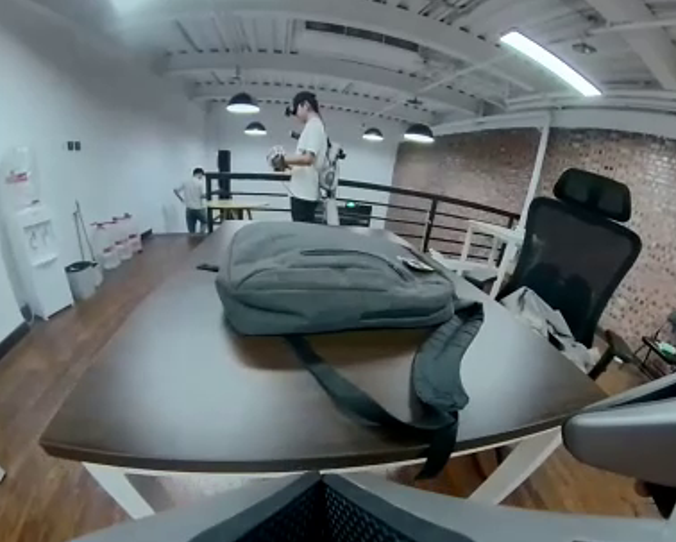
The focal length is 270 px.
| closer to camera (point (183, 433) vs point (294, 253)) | Point (183, 433). |
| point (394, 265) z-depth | 44.2 centimetres. |
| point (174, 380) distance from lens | 26.7 centimetres. |
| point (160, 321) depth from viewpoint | 38.4 centimetres. |
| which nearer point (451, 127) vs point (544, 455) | Point (544, 455). |
